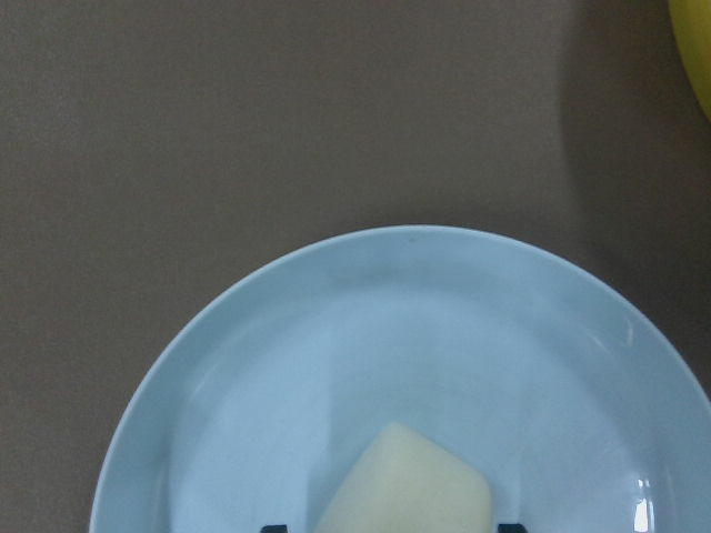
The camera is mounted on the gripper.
| Euclidean distance point (454,97) to point (114,485) (cm) | 16 |
| point (526,120) depth from viewpoint (cm) | 18 |
| camera depth of point (454,97) (cm) | 18 |
| camera depth of point (114,485) (cm) | 14 |
